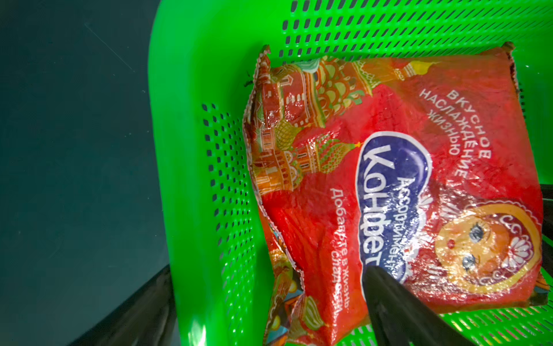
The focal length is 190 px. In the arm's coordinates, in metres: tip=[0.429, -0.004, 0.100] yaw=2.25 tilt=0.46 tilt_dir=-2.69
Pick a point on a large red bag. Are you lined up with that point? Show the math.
Large red bag: pixel (390, 160)
Spot straight below the gripper: (267, 242)
Gap right in the image ~ 0.075 m
Gap up in the image ~ 0.055 m
Image right, in the arm's axes = (cos(yaw), sin(yaw)) = (cos(2.25), sin(2.25)) = (-0.628, 0.778)
Image up, in the arm's axes = (-sin(yaw), cos(yaw)) = (-0.778, -0.628)
Move = gap right * image right + gap up * image up = 0.075 * (-0.628, 0.778) + 0.055 * (-0.778, -0.628) = (-0.090, 0.024) m
Target = tip + move = (0.429, -0.004) + (-0.090, 0.024) = (0.339, 0.020) m
Distance to move = sqrt((-0.090)**2 + 0.024**2) = 0.093 m
Lined up (within 0.02 m)? 0.093 >= 0.02, so no
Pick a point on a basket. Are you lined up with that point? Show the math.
Basket: pixel (210, 37)
Spot straight below the gripper: (267, 242)
Gap right in the image ~ -0.029 m
Gap up in the image ~ 0.109 m
Image right, in the arm's axes = (cos(yaw), sin(yaw)) = (cos(2.25), sin(2.25)) = (-0.628, 0.778)
Image up, in the arm's axes = (-sin(yaw), cos(yaw)) = (-0.778, -0.628)
Move = gap right * image right + gap up * image up = -0.029 * (-0.628, 0.778) + 0.109 * (-0.778, -0.628) = (-0.067, -0.091) m
Target = tip + move = (0.429, -0.004) + (-0.067, -0.091) = (0.362, -0.095) m
Distance to move = sqrt((-0.067)**2 + (-0.091)**2) = 0.113 m
Lined up (within 0.02 m)? 0.113 >= 0.02, so no
